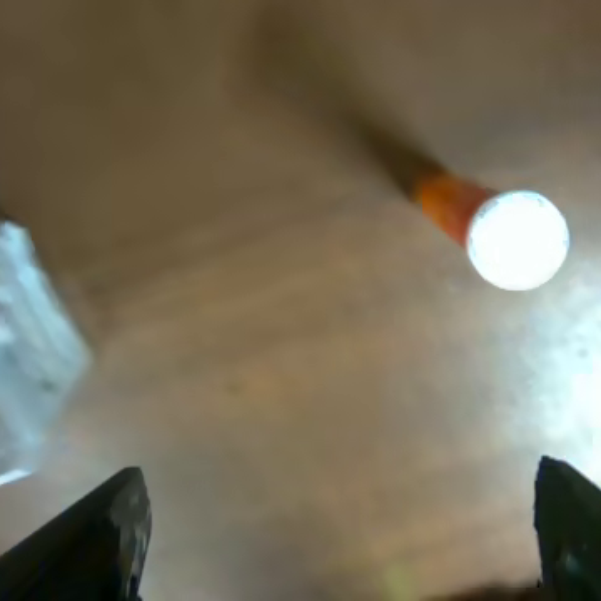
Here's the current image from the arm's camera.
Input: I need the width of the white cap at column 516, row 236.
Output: 0.034 meters
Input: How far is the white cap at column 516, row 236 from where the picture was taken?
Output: 0.191 meters
